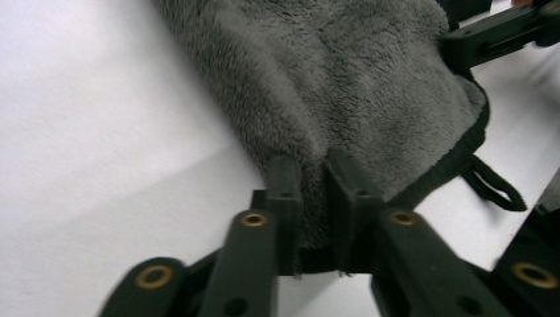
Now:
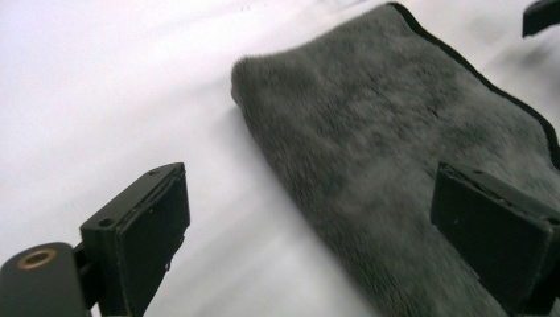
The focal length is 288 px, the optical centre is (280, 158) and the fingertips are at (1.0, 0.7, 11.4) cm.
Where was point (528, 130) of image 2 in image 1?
[433, 16]
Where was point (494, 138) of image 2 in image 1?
[397, 11]
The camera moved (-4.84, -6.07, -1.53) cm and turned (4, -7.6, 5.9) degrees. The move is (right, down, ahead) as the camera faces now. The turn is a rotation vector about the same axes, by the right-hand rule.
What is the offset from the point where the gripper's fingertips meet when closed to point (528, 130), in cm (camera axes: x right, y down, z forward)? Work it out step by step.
Same point in image 1: (433, 16)
Lens distortion: small
With the camera's turn undone = (433, 16) rotated by (-4, 7.6, -5.9) degrees = (464, 13)
Shift in y = 13 - 130 = -117 px
Pixels from centre = 13 - 158 = -145 px
Depth = (focal length × move down - pixels from centre × move ahead) / shift = (288 × (-6.07) - (-145) × (-1.53)) / (-117) = (-1748.16 - 221.85) / (-117) = -1970.01 / (-117) = 16.8 cm
Right of the camera ≈ 14.7 cm
Down from the camera ≈ -1.7 cm
From the fingertips = (right, down, depth) - fingertips = (14.7, -1.7, 16.8) - (1.0, 0.7, 11.4) = (13.7, -2.4, 5.4) cm
Between the fingers? no
